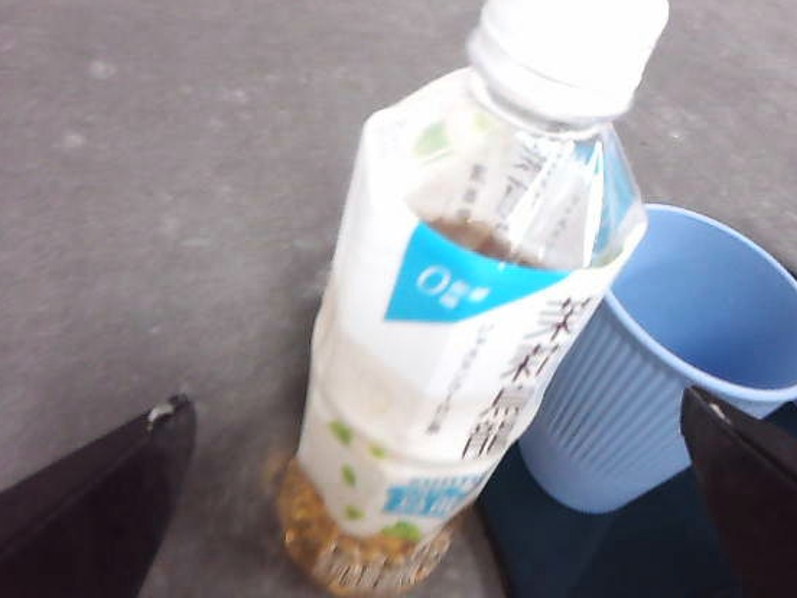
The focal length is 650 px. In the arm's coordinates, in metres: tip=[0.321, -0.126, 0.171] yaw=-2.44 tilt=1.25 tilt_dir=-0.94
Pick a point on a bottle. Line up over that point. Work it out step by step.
Bottle: pixel (493, 223)
Going straight down, the gripper lands: below the picture
Gap right in the picture ~ 0.004 m
Gap up in the picture ~ 0.024 m
Picture right, in the arm's axes = (cos(yaw), sin(yaw)) = (cos(-2.44), sin(-2.44)) = (-0.764, -0.645)
Picture up, in the arm's axes = (-sin(yaw), cos(yaw)) = (0.645, -0.764)
Move = gap right * picture right + gap up * picture up = 0.004 * (-0.764, -0.645) + 0.024 * (0.645, -0.764) = (0.012, -0.021) m
Goal = tip + move = (0.321, -0.126) + (0.012, -0.021) = (0.333, -0.147) m
Distance to move = sqrt(0.012**2 + (-0.021)**2) = 0.024 m
Already lined up (within 0.02 m)? 0.024 >= 0.02, so no
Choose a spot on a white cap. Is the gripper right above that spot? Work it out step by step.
White cap: pixel (563, 41)
Going straight down, the gripper lands: below the picture
Gap right in the picture ~ 0.007 m
Gap up in the picture ~ 0.032 m
Picture right, in the arm's axes = (cos(yaw), sin(yaw)) = (cos(-2.44), sin(-2.44)) = (-0.764, -0.645)
Picture up, in the arm's axes = (-sin(yaw), cos(yaw)) = (0.645, -0.764)
Move = gap right * picture right + gap up * picture up = 0.007 * (-0.764, -0.645) + 0.032 * (0.645, -0.764) = (0.015, -0.029) m
Goal = tip + move = (0.321, -0.126) + (0.015, -0.029) = (0.336, -0.155) m
Distance to move = sqrt(0.015**2 + (-0.029)**2) = 0.033 m
Lined up (within 0.02 m)? 0.033 >= 0.02, so no
